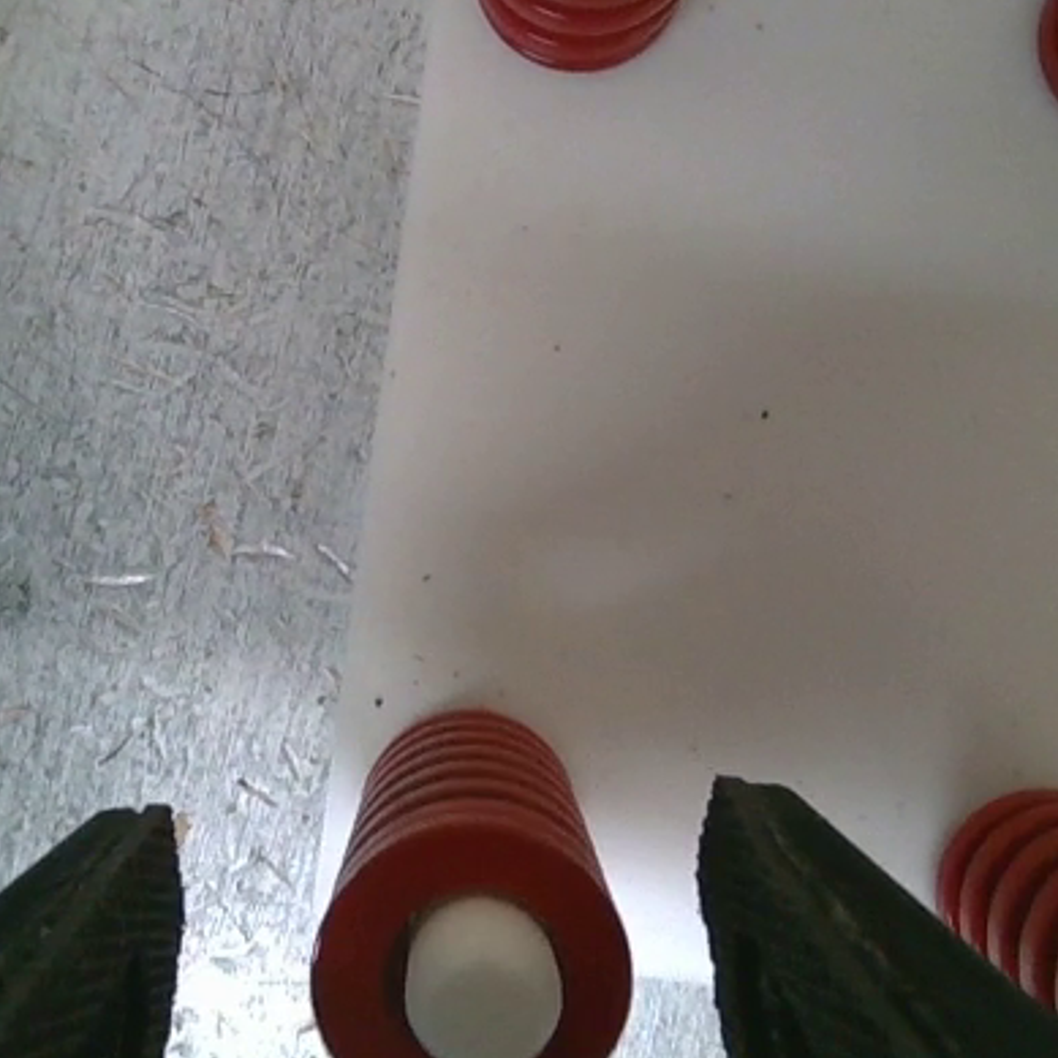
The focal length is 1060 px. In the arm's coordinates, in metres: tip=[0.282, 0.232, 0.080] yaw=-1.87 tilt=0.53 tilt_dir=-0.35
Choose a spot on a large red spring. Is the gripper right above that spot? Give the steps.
Large red spring: at (471, 969)
Spot straight below the gripper: (423, 847)
Gap right in the image ~ 0.004 m
Gap up in the image ~ -0.008 m
Image right, in the arm's axes = (cos(yaw), sin(yaw)) = (cos(-1.87), sin(-1.87)) = (-0.295, -0.956)
Image up, in the arm's axes = (-sin(yaw), cos(yaw)) = (0.956, -0.295)
Move = gap right * image right + gap up * image up = 0.004 * (-0.295, -0.956) + (-0.008) * (0.956, -0.295) = (-0.009, -0.001) m
Target = tip + move = (0.282, 0.232) + (-0.009, -0.001) = (0.273, 0.231) m
Distance to move = sqrt((-0.009)**2 + (-0.001)**2) = 0.009 m
Lined up (within 0.02 m)? 0.009 < 0.02, so yes
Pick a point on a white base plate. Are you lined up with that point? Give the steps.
White base plate: at (806, 412)
Spot straight below the gripper: (423, 847)
Gap right in the image ~ 0.060 m
Gap up in the image ~ 0.047 m
Image right, in the arm's axes = (cos(yaw), sin(yaw)) = (cos(-1.87), sin(-1.87)) = (-0.295, -0.956)
Image up, in the arm's axes = (-sin(yaw), cos(yaw)) = (0.956, -0.295)
Move = gap right * image right + gap up * image up = 0.060 * (-0.295, -0.956) + 0.047 * (0.956, -0.295) = (0.027, -0.071) m
Target = tip + move = (0.282, 0.232) + (0.027, -0.071) = (0.309, 0.161) m
Distance to move = sqrt(0.027**2 + (-0.071)**2) = 0.076 m
Lined up (within 0.02 m)? 0.076 >= 0.02, so no
